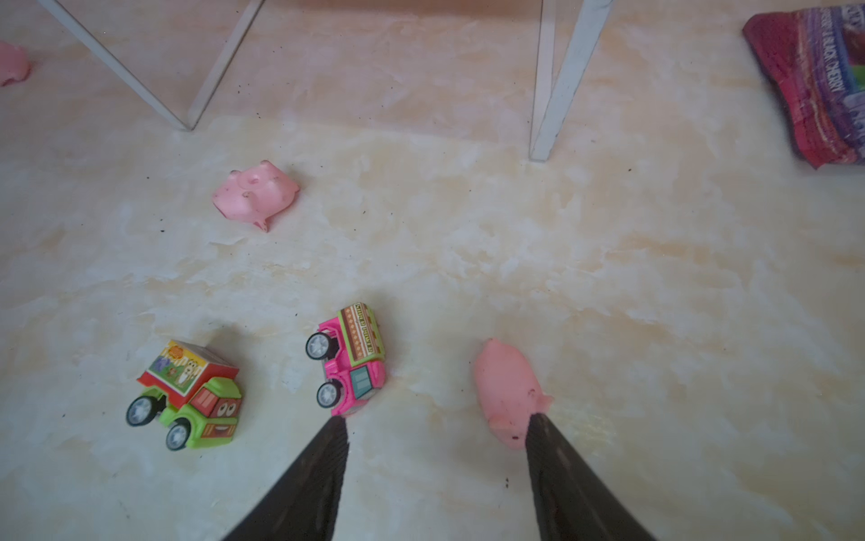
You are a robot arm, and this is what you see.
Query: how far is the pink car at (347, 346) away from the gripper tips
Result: 76mm.
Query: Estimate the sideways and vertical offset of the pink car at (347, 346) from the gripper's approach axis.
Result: Left by 44mm, down by 21mm.
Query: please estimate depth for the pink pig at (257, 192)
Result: 193mm.
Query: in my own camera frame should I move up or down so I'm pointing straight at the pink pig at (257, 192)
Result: Up.
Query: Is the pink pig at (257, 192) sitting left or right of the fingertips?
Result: Left.
